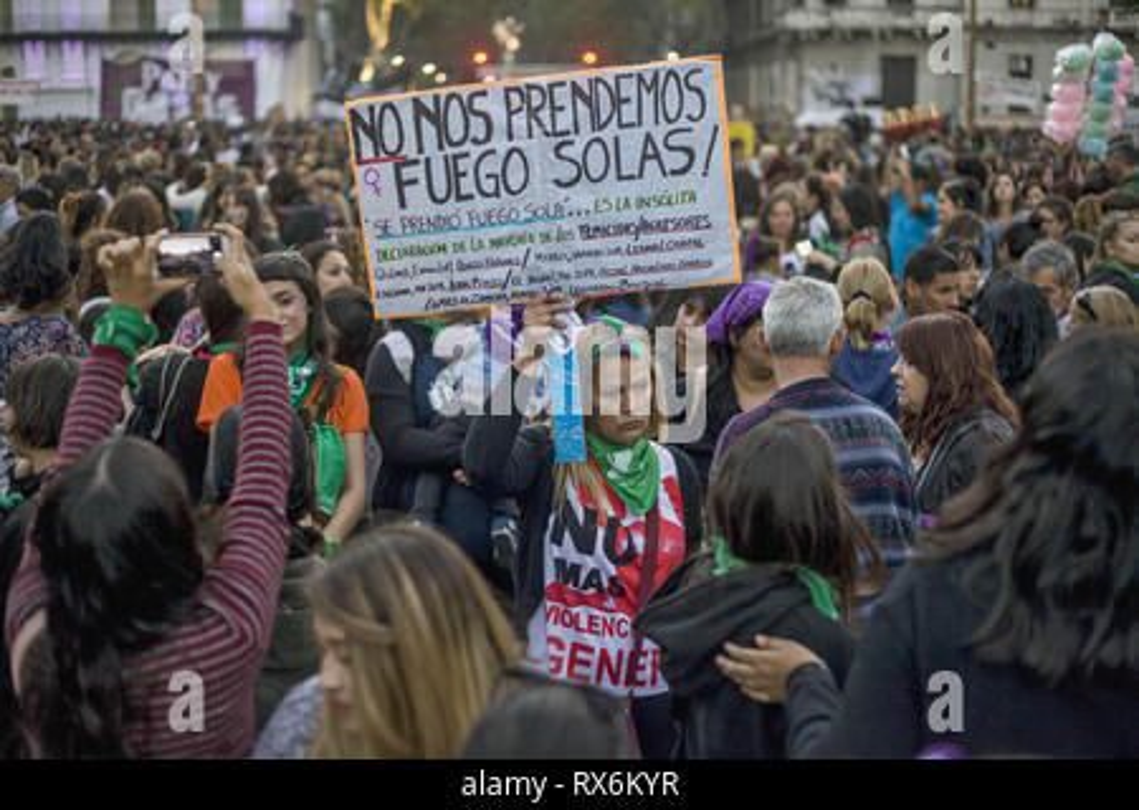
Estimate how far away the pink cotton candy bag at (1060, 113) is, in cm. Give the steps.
Edges: (1045, 112), (1081, 110)
Real span ~ 35.3 cm
Span in the image = sqrt((1081 - 1045)**2 + (112 - 110)**2) = 36 px
Focal length ~ 1420 px
Distance = focal length * real span / span in the image = 1420 * 35.3 / 36 = 1392.4 cm
